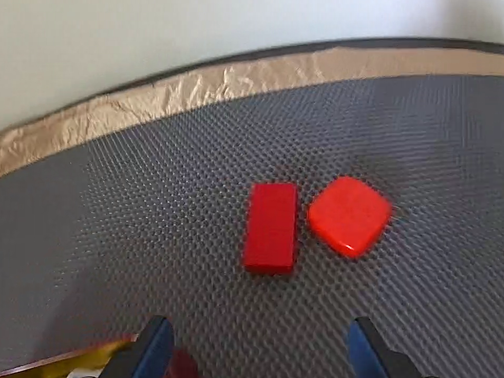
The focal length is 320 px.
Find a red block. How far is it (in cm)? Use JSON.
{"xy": [269, 241], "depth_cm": 20.0}
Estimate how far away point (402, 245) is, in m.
0.20
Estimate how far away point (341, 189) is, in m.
0.20
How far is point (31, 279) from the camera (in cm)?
23.4
